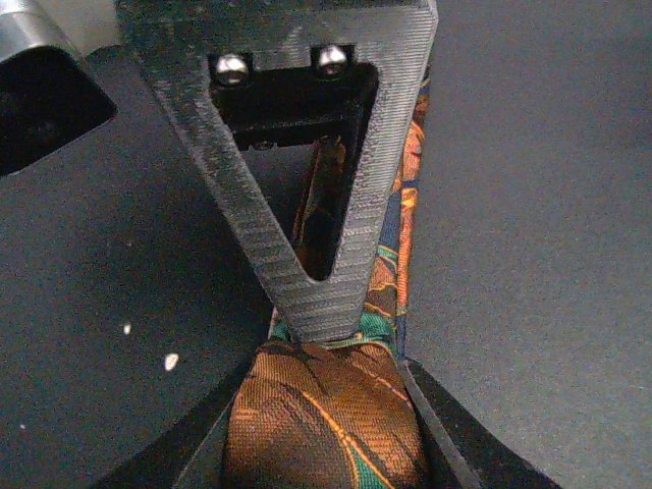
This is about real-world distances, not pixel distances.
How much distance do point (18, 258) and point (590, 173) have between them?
21.2 cm

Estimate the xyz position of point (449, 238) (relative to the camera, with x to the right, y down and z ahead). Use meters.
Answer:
(0.042, -0.003, 0.137)

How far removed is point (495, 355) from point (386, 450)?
0.058 meters

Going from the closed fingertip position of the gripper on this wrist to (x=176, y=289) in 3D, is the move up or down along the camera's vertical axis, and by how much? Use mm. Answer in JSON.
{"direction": "up", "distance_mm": 20}

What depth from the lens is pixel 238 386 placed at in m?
0.080

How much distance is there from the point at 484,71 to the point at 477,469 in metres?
0.206

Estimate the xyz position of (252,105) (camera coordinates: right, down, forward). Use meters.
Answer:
(-0.019, -0.036, 0.100)

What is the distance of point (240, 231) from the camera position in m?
0.087

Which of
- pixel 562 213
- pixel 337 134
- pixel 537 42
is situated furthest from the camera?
pixel 537 42

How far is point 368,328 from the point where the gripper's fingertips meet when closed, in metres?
0.017

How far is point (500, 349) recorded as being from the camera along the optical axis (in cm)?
11.3

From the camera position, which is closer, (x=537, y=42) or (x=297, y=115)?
(x=297, y=115)

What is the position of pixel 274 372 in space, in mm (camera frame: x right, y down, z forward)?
(-10, 25, 79)

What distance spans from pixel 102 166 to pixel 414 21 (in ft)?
0.429

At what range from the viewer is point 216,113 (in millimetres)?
81

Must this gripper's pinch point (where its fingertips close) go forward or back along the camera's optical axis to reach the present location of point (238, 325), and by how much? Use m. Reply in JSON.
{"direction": "forward", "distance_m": 0.020}

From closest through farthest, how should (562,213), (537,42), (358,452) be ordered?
(358,452) < (562,213) < (537,42)

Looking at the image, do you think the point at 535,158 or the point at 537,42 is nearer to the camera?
the point at 535,158

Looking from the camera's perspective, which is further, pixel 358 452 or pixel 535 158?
pixel 535 158

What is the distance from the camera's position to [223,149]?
8.3cm

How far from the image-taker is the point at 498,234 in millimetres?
139

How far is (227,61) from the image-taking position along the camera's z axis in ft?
0.264

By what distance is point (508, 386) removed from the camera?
0.107 metres

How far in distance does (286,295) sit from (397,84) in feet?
0.172

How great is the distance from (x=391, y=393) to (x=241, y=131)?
0.250 ft

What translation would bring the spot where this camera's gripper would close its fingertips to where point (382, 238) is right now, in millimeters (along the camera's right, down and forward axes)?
(16, -36, 20)

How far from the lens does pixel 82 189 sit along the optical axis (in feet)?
0.486
